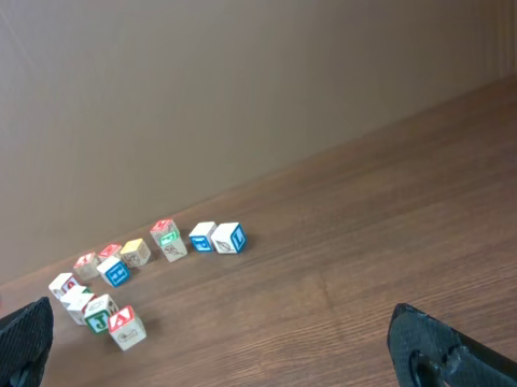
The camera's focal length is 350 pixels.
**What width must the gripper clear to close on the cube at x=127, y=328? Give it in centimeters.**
~3.3 cm.

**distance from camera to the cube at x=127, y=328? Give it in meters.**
~0.373 m.

